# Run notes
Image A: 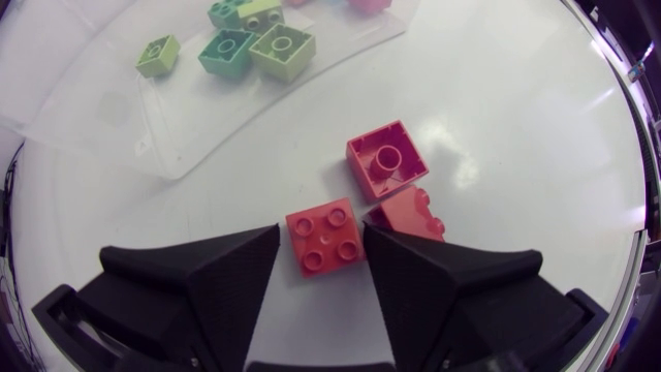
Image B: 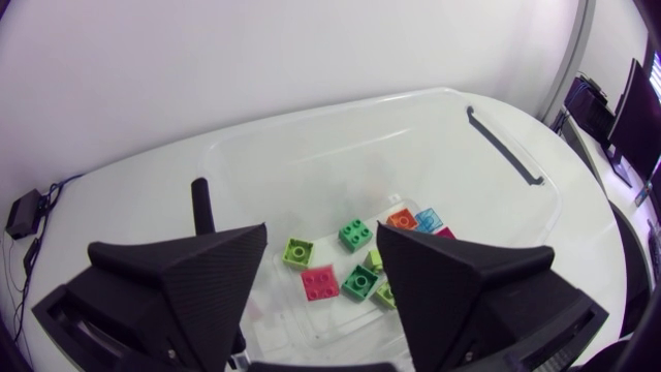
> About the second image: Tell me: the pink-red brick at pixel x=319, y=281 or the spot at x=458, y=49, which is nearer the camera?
the pink-red brick at pixel x=319, y=281
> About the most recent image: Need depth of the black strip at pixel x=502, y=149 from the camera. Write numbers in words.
eight inches
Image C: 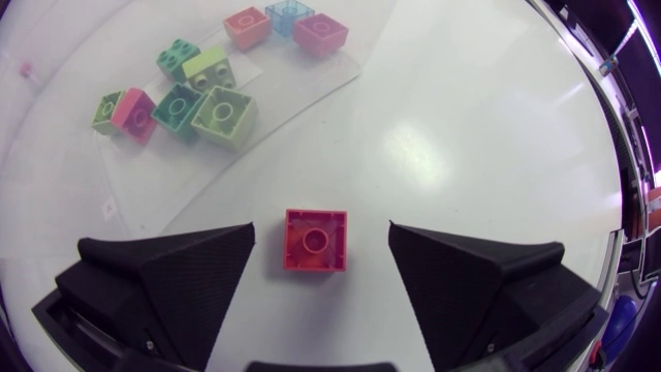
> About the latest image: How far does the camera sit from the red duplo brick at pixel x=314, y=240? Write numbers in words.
five inches
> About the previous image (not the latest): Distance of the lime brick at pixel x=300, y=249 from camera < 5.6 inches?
no
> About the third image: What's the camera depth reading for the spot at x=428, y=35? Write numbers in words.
eight inches
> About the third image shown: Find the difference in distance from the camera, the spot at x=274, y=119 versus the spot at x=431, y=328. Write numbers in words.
four inches
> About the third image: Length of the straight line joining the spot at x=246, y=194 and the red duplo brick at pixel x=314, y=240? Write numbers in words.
two inches
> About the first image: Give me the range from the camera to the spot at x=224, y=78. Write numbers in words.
six inches
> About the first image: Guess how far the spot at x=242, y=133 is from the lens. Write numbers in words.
six inches
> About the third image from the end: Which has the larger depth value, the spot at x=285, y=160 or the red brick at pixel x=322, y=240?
the spot at x=285, y=160
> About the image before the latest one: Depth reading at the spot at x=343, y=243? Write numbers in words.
twelve inches
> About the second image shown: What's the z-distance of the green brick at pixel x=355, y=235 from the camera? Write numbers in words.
eleven inches
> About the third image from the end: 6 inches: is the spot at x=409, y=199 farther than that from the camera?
no
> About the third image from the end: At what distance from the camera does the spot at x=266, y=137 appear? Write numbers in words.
six inches
